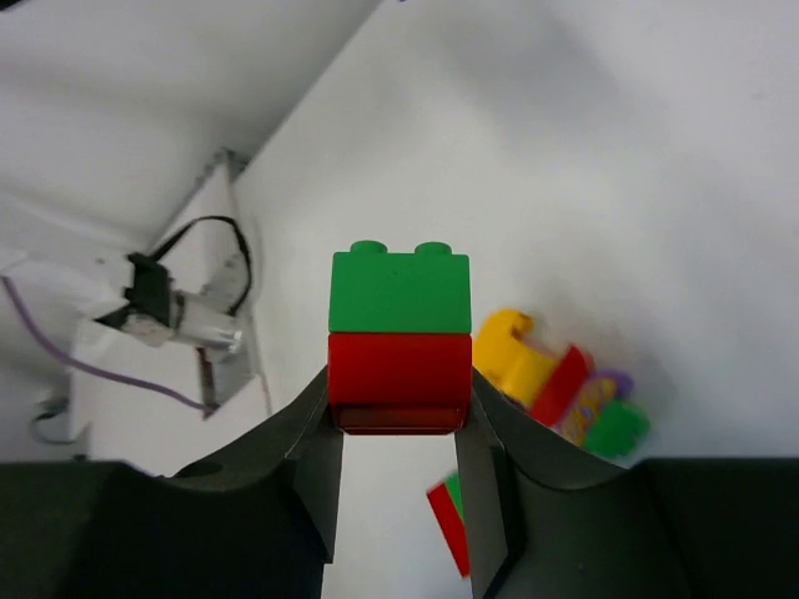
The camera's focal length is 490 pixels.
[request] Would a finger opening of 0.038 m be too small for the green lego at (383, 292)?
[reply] No.
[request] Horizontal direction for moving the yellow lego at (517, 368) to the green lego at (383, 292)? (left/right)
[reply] Left.
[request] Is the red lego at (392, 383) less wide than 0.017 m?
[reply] No.
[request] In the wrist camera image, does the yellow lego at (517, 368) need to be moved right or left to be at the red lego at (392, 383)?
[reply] Left.
